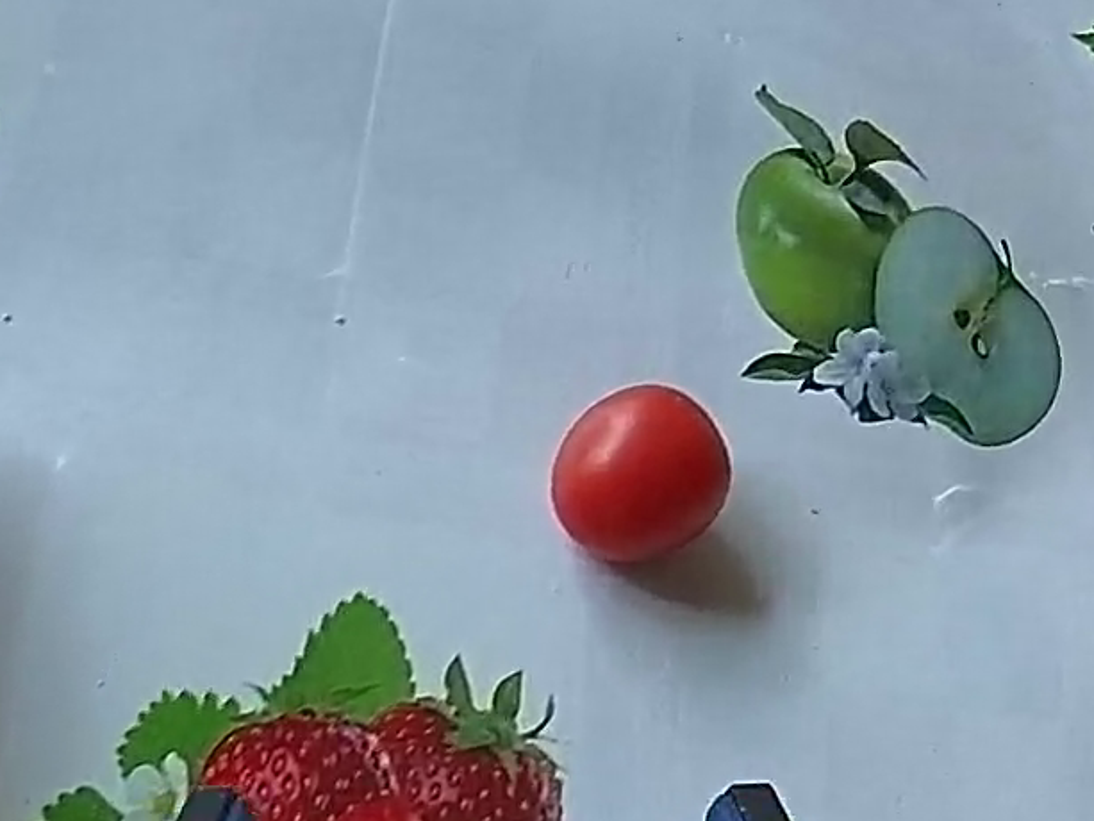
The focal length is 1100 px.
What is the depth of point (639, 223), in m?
0.227
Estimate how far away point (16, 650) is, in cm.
17.5
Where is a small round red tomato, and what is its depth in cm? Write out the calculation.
Location: (638, 475)
Edge pixels: (563, 534), (713, 418)
Size in the image = √((713 - 563)² + (534 - 418)²) = 190 px
Actual size ≈ 3.3 cm
Distance = focal length · actual size / size in the image = 1100 · 3.3 / 190 = 19.1 cm
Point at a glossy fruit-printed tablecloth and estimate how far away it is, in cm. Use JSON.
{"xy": [357, 109], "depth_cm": 22.1}
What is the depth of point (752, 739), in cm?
19.4
